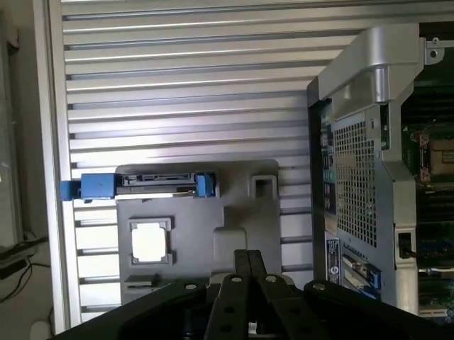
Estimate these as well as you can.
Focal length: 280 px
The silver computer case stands 0.166 m high.
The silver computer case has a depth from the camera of 0.239 m.
